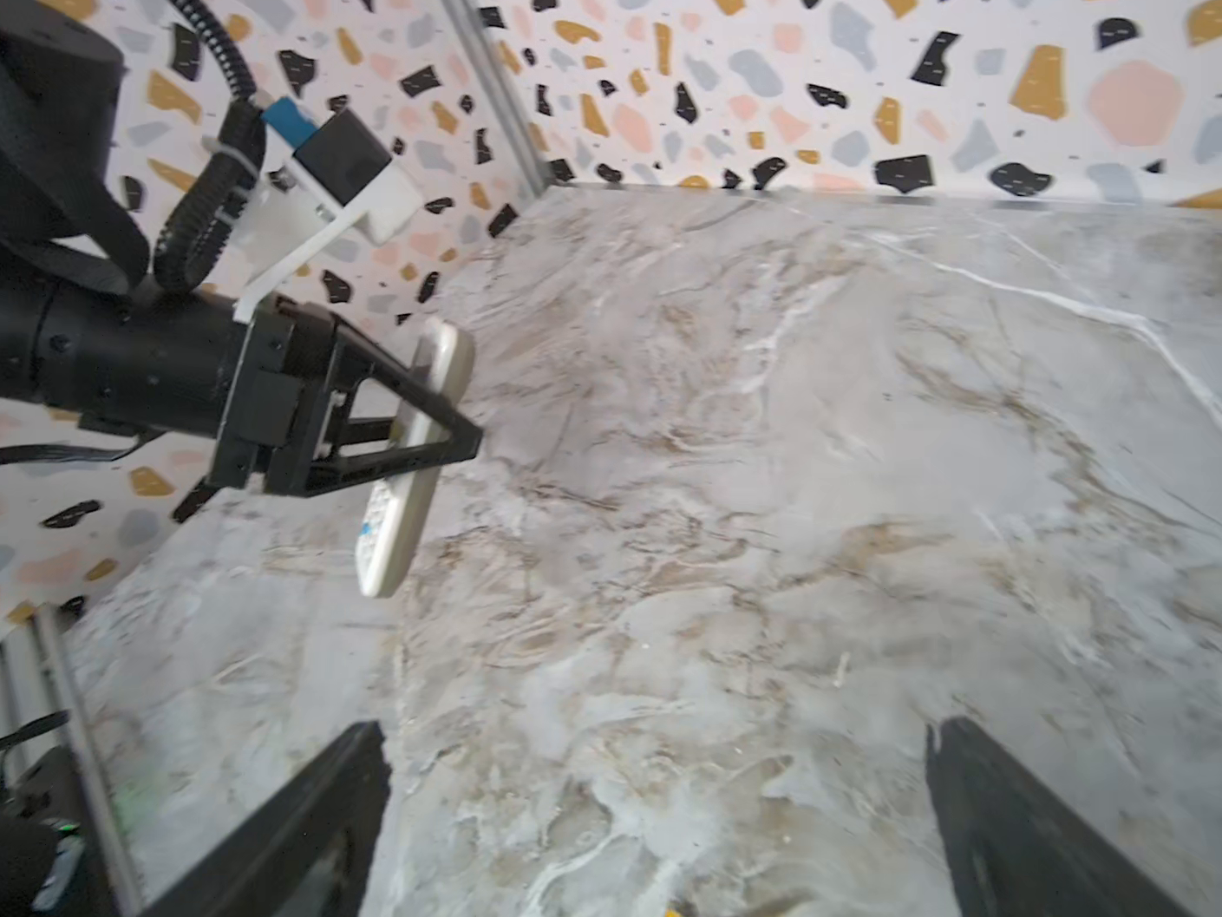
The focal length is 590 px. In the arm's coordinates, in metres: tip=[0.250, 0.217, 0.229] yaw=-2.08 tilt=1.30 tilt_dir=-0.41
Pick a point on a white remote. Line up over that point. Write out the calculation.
White remote: at (395, 533)
Going straight down, the gripper lands: below the image
Error right in the image ≈ -0.160 m
Error up in the image ≈ 0.136 m
Image right, in the arm's axes = (cos(yaw), sin(yaw)) = (cos(-2.08), sin(-2.08)) = (-0.487, -0.873)
Image up, in the arm's axes = (-sin(yaw), cos(yaw)) = (0.873, -0.487)
Move = error right × image right + error up × image up = -0.160 × (-0.487, -0.873) + 0.136 × (0.873, -0.487) = (0.197, 0.073) m
Target = tip + move = (0.250, 0.217) + (0.197, 0.073) = (0.447, 0.290) m
Length of the move = √(0.197² + 0.073²) = 0.210 m
Lined up already (within 0.02 m)? 0.210 ≥ 0.02, so no
